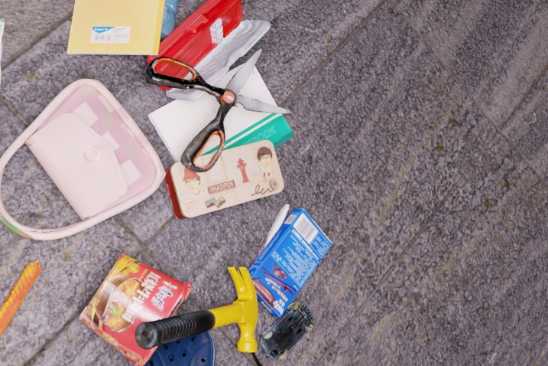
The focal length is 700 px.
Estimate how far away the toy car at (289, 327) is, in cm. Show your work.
Edge pixels: (308, 308), (264, 353)
Real size across the line of sight ≈ 9.8 cm
Size in pixels = √((308 - 264)² + (353 - 308)²) = 63 px
Depth = focal length × real size / size in pixels = 700 × 9.8 / 63 = 108.9 cm
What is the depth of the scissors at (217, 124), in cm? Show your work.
Edge pixels: (159, 57), (207, 171)
Real size across the line of sight ≈ 18.3 cm
Size in pixels = √((207 - 159)² + (171 - 57)²) = 124 px
Depth = focal length × real size / size in pixels = 700 × 18.3 / 124 = 103.3 cm
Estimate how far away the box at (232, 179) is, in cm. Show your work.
Edge pixels: (168, 193), (279, 164)
Real size across the line of sight ≈ 17.6 cm
Size in pixels = √((279 - 168)² + (193 - 164)²) = 115 px
Depth = focal length × real size / size in pixels = 700 × 17.6 / 115 = 107.1 cm
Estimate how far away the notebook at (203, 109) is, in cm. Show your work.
Edge pixels: (169, 152), (273, 98)
Real size across the line of sight ≈ 19.0 cm
Size in pixels = √((273 - 169)² + (152 - 98)²) = 117 px
Depth = focal length × real size / size in pixels = 700 × 19.0 / 117 = 113.7 cm
